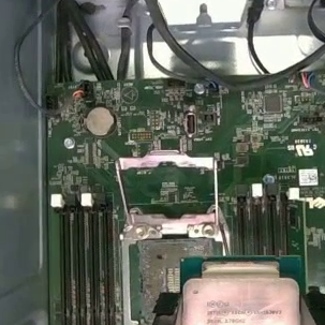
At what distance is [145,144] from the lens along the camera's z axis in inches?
12.07

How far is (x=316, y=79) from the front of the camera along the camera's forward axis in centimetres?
28.9

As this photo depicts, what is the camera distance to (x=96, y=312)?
306mm

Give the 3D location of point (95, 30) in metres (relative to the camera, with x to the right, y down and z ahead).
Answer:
(-0.051, -0.102, 0.332)

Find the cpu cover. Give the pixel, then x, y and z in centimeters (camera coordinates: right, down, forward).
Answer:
(166, 162), at (0.4, 0.0, 30.4)

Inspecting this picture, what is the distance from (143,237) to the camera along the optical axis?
298 millimetres

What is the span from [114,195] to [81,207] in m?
0.02

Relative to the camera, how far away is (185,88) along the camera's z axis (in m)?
0.30

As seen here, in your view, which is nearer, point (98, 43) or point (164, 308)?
point (164, 308)

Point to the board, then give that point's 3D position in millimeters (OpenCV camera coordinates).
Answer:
(307, 111), at (102, -36, 290)

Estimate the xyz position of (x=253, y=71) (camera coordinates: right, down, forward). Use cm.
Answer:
(6.8, -6.8, 30.9)

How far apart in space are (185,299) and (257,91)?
18.3cm

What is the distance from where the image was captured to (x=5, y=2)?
0.881 ft

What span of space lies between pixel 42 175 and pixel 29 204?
0.03m

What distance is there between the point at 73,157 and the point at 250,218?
132 millimetres

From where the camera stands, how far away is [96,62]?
0.32 meters

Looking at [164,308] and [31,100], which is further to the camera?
[31,100]

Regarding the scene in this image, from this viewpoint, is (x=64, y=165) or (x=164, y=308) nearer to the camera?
(x=164, y=308)

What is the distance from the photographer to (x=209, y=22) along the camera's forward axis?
0.729 feet
